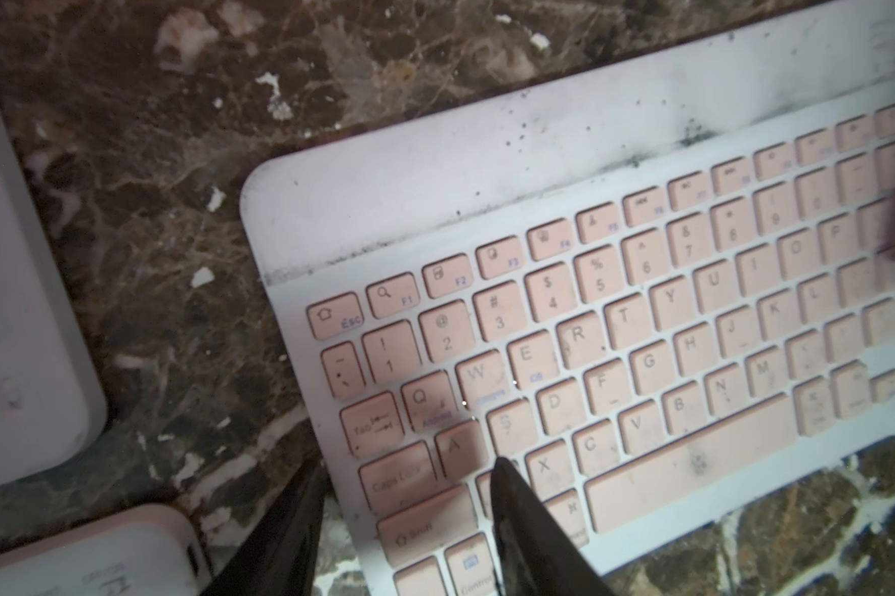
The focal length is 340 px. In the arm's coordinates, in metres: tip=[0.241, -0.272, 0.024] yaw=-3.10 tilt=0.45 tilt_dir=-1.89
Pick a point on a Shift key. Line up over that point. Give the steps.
Shift key: pixel (433, 523)
Going straight down, the gripper lands at: (402, 468)
Offset right in the image ≈ 0.009 m
Offset up in the image ≈ -0.016 m
Image right, in the arm's axes = (cos(yaw), sin(yaw)) = (cos(-3.10), sin(-3.10)) = (-0.999, -0.042)
Image up, in the arm's axes = (-sin(yaw), cos(yaw)) = (0.042, -0.999)
Move = offset right · image right + offset up · image up = 0.009 · (-0.999, -0.042) + (-0.016) · (0.042, -0.999) = (-0.010, 0.016) m
New position = tip + move = (0.241, -0.272) + (-0.010, 0.016) = (0.231, -0.256) m
Distance to move = √((-0.010)² + 0.016²) = 0.019 m
Already lined up (within 0.02 m)? 0.019 < 0.02, so yes
